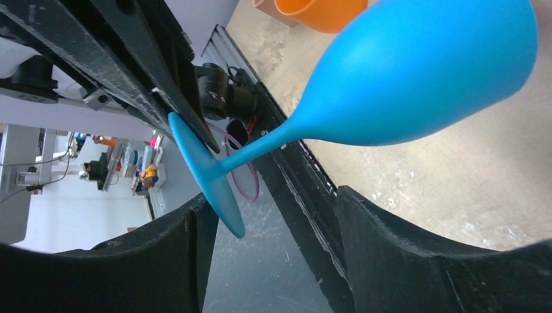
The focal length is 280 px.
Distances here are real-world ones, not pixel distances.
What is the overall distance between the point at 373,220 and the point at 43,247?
2976mm

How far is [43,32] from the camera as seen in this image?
123 millimetres

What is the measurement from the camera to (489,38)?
11.6 centimetres

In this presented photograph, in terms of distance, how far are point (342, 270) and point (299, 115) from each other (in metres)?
0.316

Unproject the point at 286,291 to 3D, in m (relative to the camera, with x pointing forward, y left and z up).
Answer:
(0.472, -0.008, -0.217)

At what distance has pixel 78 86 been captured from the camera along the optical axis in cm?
42.6

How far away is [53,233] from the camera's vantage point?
7.707 feet

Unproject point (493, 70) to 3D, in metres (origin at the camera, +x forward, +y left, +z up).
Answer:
(0.122, -0.093, 0.040)

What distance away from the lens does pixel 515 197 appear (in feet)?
0.896

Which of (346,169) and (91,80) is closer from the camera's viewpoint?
(91,80)

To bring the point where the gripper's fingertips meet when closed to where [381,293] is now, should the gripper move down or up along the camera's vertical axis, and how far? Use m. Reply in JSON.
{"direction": "down", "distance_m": 0.024}

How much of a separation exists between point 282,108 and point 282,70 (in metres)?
0.076

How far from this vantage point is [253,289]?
53.2 cm

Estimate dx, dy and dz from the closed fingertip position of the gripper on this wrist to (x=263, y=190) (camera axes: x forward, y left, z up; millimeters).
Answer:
(386, 31, -39)

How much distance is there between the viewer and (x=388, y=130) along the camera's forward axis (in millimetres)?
141

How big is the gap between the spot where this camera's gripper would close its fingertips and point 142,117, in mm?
102

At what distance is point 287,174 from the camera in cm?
49.7

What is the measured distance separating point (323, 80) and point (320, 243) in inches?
13.08

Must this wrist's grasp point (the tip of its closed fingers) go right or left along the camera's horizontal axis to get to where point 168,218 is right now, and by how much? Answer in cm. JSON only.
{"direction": "left", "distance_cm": 3.8}

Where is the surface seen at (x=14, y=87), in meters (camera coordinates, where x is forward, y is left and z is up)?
(0.402, 0.383, 0.106)

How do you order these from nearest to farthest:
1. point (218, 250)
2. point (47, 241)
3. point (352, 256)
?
1. point (352, 256)
2. point (218, 250)
3. point (47, 241)

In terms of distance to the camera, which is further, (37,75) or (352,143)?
(37,75)

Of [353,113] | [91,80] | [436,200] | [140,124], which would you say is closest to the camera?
[353,113]

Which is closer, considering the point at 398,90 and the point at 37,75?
the point at 398,90

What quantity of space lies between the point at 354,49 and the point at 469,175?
0.250 metres

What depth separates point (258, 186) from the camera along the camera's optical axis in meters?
0.539

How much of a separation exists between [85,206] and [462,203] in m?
3.152
